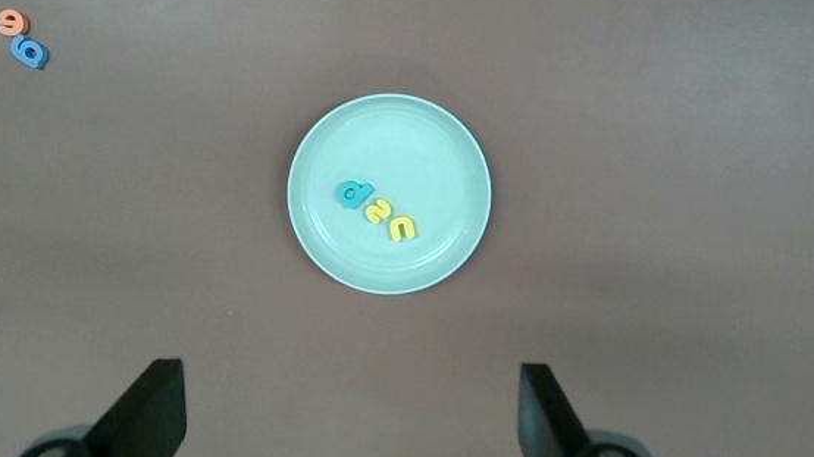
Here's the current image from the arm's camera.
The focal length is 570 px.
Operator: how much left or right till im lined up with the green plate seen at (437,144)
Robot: Right 5.7 centimetres
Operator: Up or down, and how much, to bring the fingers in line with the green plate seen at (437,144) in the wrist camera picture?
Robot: Up 3.6 centimetres
